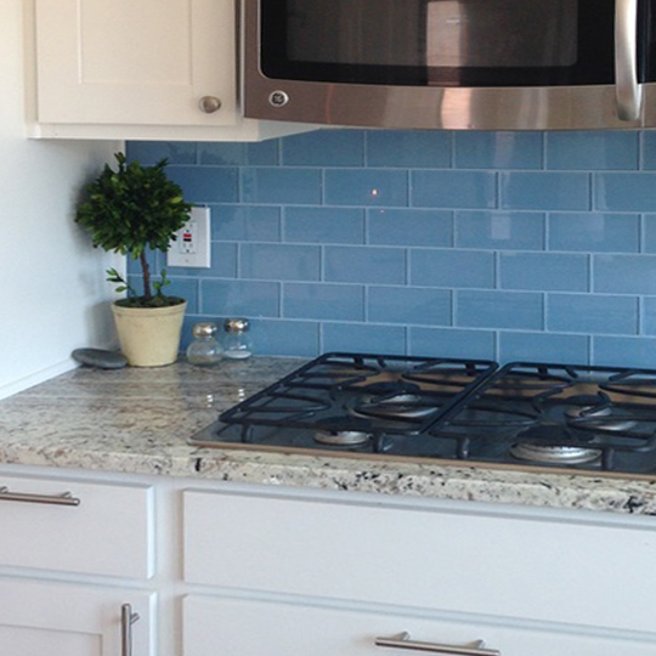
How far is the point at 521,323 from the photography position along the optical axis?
2834mm

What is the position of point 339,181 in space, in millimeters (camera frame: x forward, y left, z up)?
(2923, -20, 255)

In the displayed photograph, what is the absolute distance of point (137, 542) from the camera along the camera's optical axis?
7.73 ft

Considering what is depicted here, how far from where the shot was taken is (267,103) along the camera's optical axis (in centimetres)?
257

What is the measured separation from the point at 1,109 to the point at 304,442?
772mm

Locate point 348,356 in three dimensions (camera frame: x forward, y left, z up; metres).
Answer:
(2.90, -0.04, -0.05)

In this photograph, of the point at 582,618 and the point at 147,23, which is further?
the point at 147,23

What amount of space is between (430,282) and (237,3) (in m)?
0.60

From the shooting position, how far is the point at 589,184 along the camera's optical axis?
2769mm

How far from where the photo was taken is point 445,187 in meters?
2.86

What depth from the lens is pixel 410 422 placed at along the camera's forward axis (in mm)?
2432

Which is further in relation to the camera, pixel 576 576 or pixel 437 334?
pixel 437 334

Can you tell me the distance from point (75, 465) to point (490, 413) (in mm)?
623

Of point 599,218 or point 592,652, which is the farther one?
point 599,218

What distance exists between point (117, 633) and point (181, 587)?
4.7 inches

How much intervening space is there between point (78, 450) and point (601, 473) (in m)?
0.74

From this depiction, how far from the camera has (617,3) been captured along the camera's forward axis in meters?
2.31

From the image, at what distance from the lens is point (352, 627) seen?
2.27 meters

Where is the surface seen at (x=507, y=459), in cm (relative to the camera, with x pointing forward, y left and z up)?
(222, -24, -18)

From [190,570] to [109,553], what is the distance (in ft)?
0.40

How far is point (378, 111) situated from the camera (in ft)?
8.23
